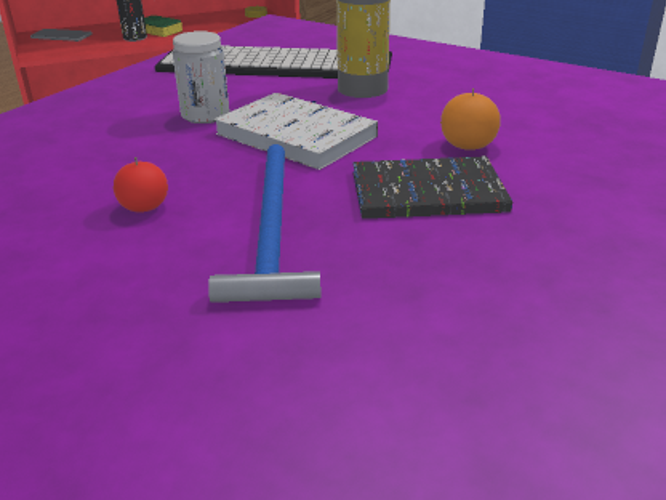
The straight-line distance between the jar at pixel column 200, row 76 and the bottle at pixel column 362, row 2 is 28.1 cm.
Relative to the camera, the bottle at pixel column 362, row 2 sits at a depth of 108.5 cm.
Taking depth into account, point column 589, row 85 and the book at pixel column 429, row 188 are 52.2 cm apart.
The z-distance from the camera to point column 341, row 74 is 117.0 cm.
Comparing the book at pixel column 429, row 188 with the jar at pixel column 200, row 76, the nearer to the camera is the book.
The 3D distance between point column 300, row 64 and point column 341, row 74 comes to 13.2 cm.
